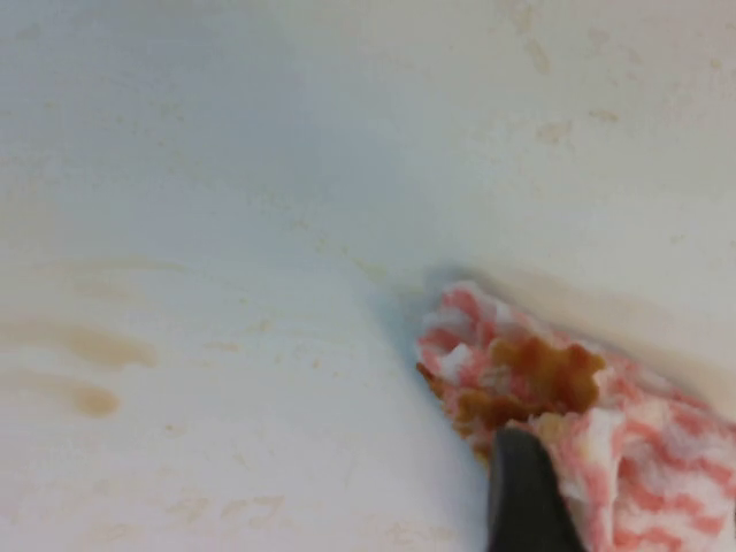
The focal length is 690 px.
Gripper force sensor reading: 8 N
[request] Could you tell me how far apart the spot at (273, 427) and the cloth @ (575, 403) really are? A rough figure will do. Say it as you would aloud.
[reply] eleven centimetres
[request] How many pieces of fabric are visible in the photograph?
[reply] There is one piece of fabric visible.
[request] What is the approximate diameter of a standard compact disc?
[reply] Approximately 12 centimetres.
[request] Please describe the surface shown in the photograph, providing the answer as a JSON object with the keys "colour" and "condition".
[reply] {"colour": "white", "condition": "stained"}
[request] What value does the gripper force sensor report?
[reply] The gripper force sensor reports 8 N.
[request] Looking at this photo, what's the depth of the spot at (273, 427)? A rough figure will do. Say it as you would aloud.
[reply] twenty-seven centimetres
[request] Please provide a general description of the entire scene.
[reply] The photograph shows a pale surface marked with scattered brownish smears and spots. A crumpled red and white cloth with brown stains lies towards the lower right. A dark, blurred finger-like shape extends upward from the bottom edge in front of the cloth.
